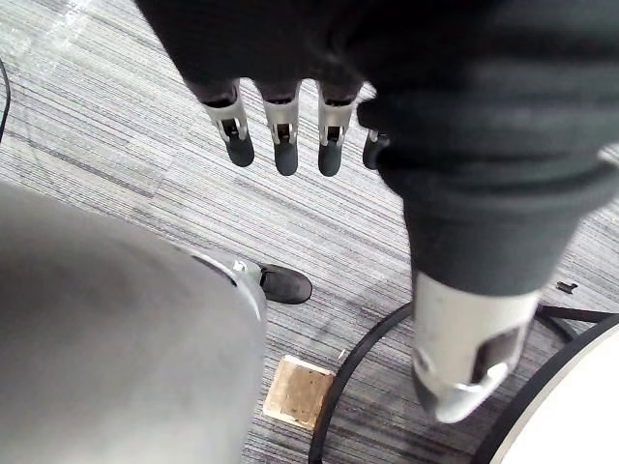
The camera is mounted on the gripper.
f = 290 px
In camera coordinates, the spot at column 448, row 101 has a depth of 0.054 meters.
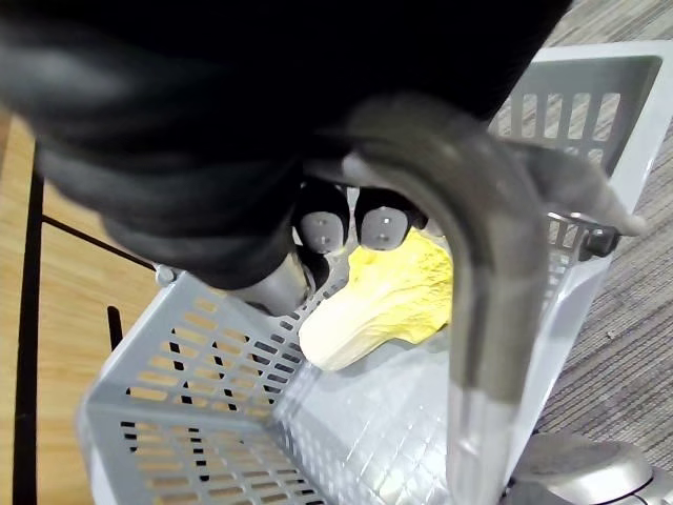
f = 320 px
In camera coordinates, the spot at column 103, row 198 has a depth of 0.055 meters.
